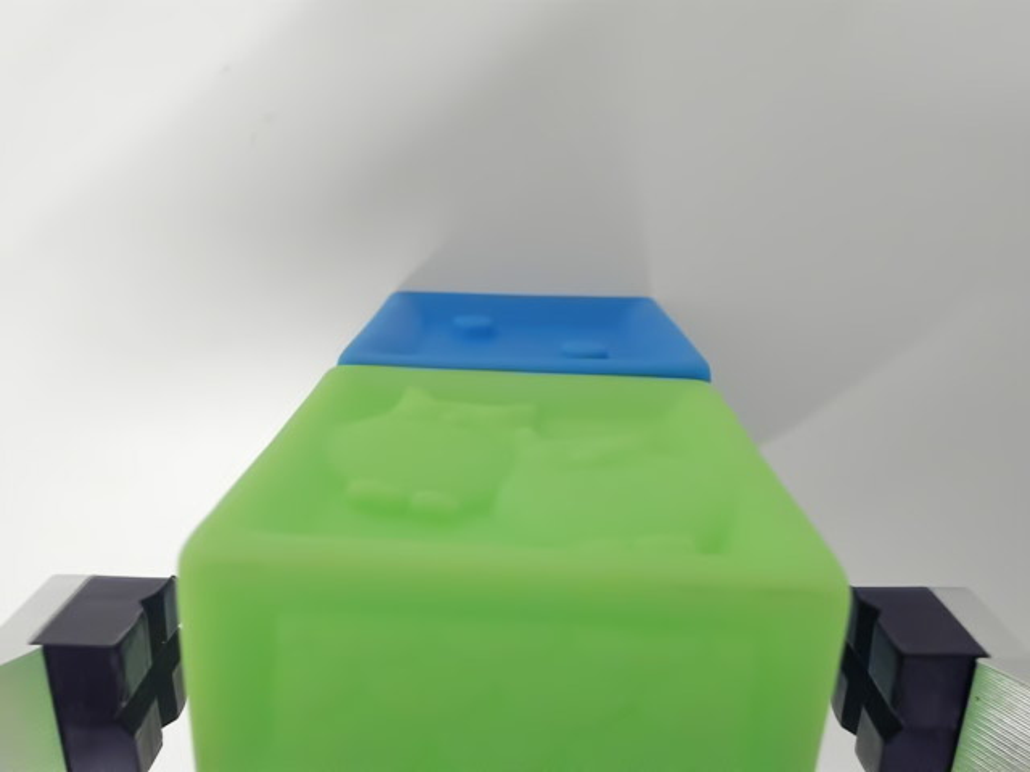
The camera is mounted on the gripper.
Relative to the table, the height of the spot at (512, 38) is 0.0cm.
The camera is 16.3cm above the table.
